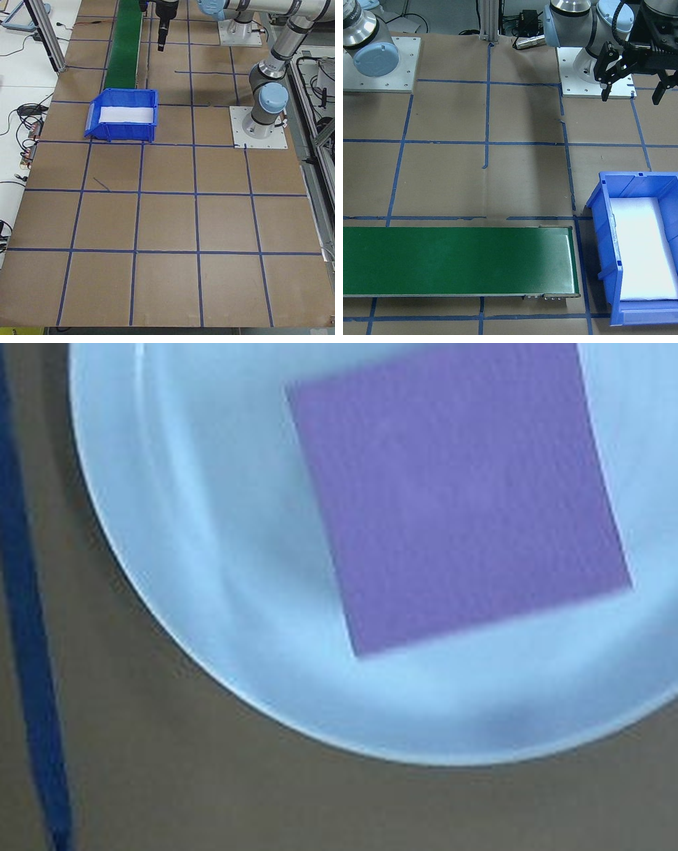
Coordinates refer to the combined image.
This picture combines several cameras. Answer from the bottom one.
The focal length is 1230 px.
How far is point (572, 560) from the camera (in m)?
0.315
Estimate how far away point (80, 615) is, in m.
0.338
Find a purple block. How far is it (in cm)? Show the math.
Pixel: (464, 480)
Opposite edges: (426, 344), (497, 622)
Apparent size = sqrt((497 - 426)^2 + (622 - 344)^2) = 287 px
Physical size: about 7.3 cm
Distance from the camera = focal length * physical size / apparent size = 1230 * 7.3 / 287 = 31.3 cm
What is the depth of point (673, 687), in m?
0.318
